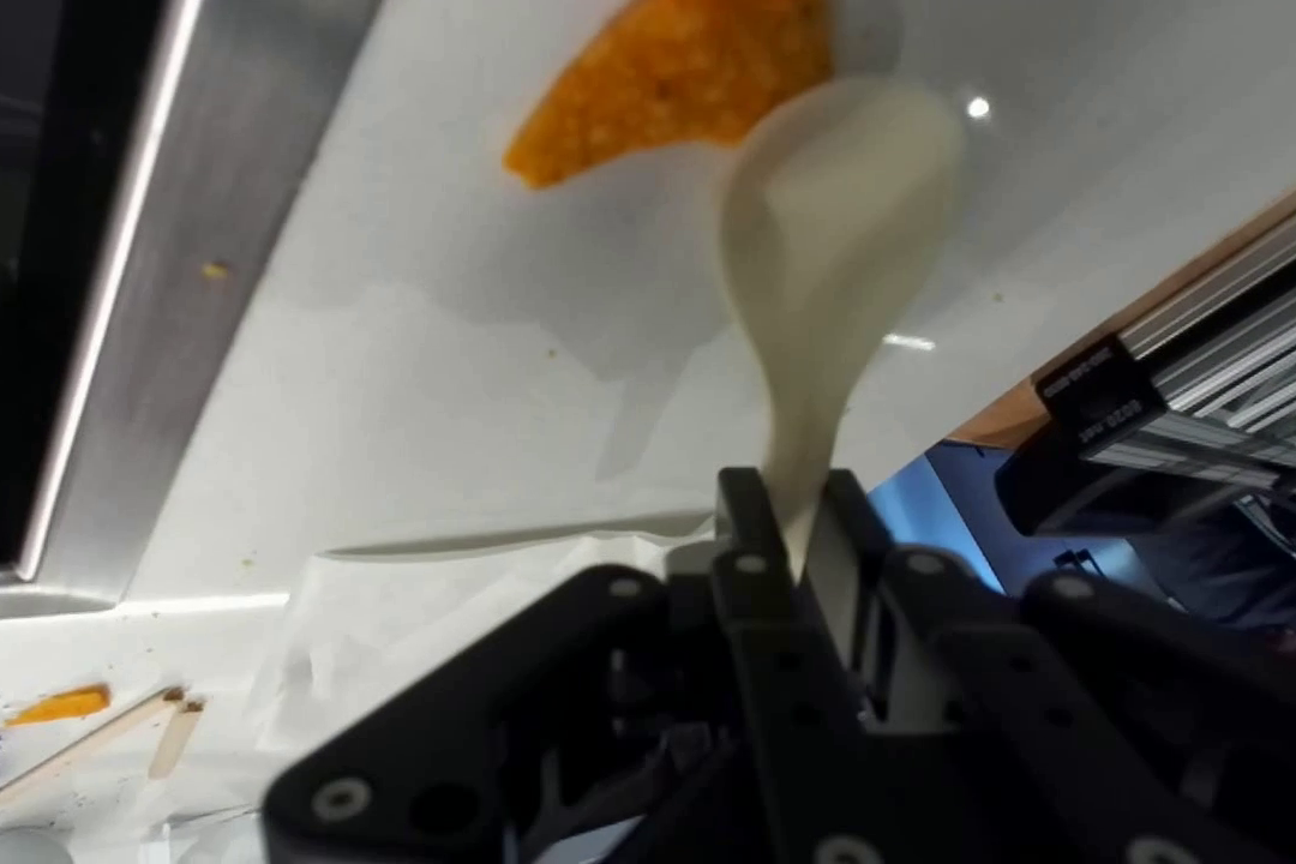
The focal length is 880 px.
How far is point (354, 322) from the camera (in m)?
0.134
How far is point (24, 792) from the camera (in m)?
0.256
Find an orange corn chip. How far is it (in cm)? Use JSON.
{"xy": [677, 84], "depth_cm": 11.6}
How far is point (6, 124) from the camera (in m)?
0.095
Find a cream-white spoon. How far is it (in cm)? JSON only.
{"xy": [839, 204], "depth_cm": 13.8}
